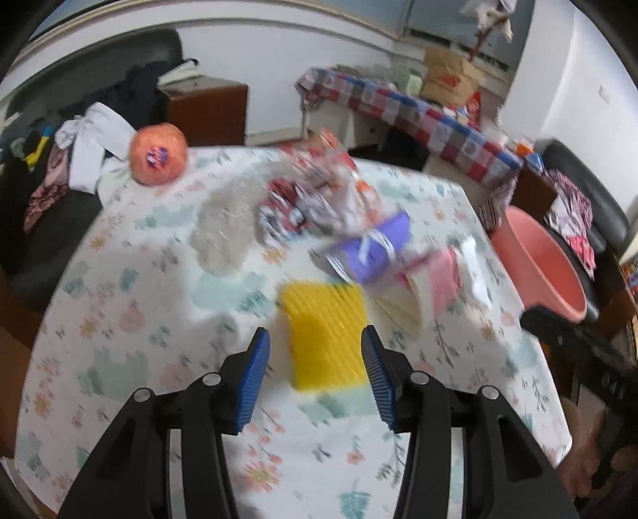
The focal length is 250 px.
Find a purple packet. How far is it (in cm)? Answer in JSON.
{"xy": [371, 252], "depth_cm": 20.0}
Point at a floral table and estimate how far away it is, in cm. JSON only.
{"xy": [120, 359], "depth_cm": 12.4}
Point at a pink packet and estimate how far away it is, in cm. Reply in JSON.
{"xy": [443, 276], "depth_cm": 18.5}
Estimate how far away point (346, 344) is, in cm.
15.8
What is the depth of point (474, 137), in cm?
77.3
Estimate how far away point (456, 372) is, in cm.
16.7
